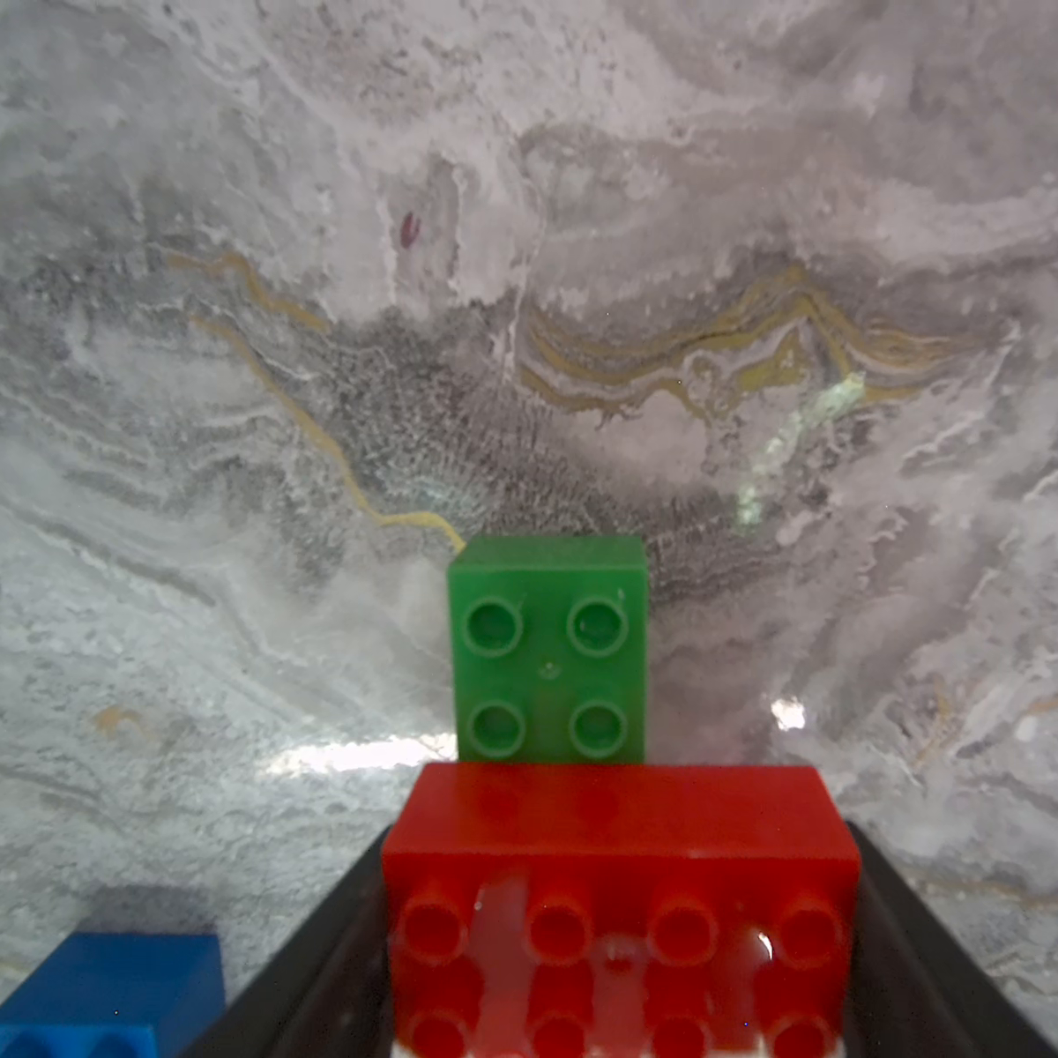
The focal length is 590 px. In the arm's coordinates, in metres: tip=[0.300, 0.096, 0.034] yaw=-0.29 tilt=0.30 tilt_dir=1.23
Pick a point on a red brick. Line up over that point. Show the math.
Red brick: at (622, 926)
Spot straight below the gripper: (616, 856)
Gap right in the picture ≈ 0.000 m
Gap up in the picture ≈ 0.004 m
Picture right, in the arm's axes = (cos(yaw), sin(yaw)) = (cos(-0.29), sin(-0.29)) = (0.958, -0.286)
Picture up, in the arm's axes = (-sin(yaw), cos(yaw)) = (0.286, 0.958)
Move = gap right * picture right + gap up * picture up = 0.000 * (0.958, -0.286) + 0.004 * (0.286, 0.958) = (0.001, 0.004) m
Goal = tip + move = (0.300, 0.096) + (0.001, 0.004) = (0.301, 0.100) m
Length of the move = sqrt(0.001^2 + 0.004^2) = 0.004 m
Lined up before moving (within 0.02 m)? 0.004 < 0.02, so yes
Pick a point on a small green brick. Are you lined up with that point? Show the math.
Small green brick: at (548, 649)
Spot straight below the gripper: (616, 856)
Gap right in the picture ≈ -0.011 m
Gap up in the picture ≈ 0.031 m
Picture right, in the arm's axes = (cos(yaw), sin(yaw)) = (cos(-0.29), sin(-0.29)) = (0.958, -0.286)
Picture up, in the arm's axes = (-sin(yaw), cos(yaw)) = (0.286, 0.958)
Move = gap right * picture right + gap up * picture up = -0.011 * (0.958, -0.286) + 0.031 * (0.286, 0.958) = (-0.002, 0.033) m
Goal = tip + move = (0.300, 0.096) + (-0.002, 0.033) = (0.298, 0.129) m
Length of the move = sqrt((-0.002)^2 + 0.033^2) = 0.033 m
Lined up (within 0.02 m)? 0.033 >= 0.02, so no
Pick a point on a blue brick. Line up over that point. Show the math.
Blue brick: at (105, 994)
Spot straight below the gripper: (616, 856)
Gap right in the picture ≈ -0.101 m
Gap up in the picture ≈ -0.040 m
Picture right, in the arm's axes = (cos(yaw), sin(yaw)) = (cos(-0.29), sin(-0.29)) = (0.958, -0.286)
Picture up, in the arm's axes = (-sin(yaw), cos(yaw)) = (0.286, 0.958)
Move = gap right * picture right + gap up * picture up = -0.101 * (0.958, -0.286) + (-0.040) * (0.286, 0.958) = (-0.108, -0.009) m
Goal = tip + move = (0.300, 0.096) + (-0.108, -0.009) = (0.192, 0.087) m
Length of the move = sqrt((-0.108)^2 + (-0.009)^2) = 0.108 m
Lined up before moving (within 0.02 m)? 0.108 >= 0.02, so no
